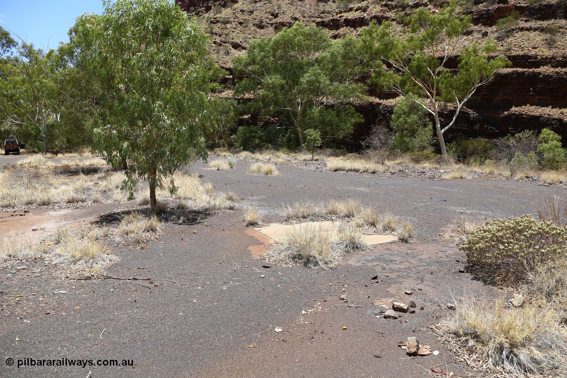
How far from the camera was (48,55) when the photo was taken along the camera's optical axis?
106ft

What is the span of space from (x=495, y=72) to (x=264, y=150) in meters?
18.0

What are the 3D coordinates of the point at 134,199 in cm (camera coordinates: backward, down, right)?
(-1149, 33, -458)

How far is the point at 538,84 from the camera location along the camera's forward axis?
1019 inches

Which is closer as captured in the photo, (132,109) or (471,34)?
(132,109)

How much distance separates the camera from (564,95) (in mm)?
25266

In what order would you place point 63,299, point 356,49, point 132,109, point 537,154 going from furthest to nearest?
1. point 356,49
2. point 537,154
3. point 132,109
4. point 63,299

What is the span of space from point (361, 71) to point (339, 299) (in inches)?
1181

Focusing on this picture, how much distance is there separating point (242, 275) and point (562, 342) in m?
3.80

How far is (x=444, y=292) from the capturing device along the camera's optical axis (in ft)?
15.9

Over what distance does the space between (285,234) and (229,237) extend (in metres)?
1.26

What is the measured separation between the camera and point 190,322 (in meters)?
4.11

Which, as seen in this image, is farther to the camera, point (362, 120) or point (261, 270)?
point (362, 120)

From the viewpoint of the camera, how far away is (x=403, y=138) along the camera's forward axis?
1039 inches

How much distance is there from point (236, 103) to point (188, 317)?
109ft

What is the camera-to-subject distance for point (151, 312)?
4.35m

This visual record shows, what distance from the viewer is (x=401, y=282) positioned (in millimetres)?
5211

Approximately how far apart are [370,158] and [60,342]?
71.2 feet

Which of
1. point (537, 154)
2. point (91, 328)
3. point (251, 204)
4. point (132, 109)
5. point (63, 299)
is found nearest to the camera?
point (91, 328)

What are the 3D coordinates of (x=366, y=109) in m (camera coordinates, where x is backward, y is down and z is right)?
(-32.41, -6.89, 7.21)

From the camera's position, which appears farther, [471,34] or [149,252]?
[471,34]

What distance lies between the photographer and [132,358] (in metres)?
3.43

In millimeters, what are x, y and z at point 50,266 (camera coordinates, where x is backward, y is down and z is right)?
(-5816, 1201, -3635)
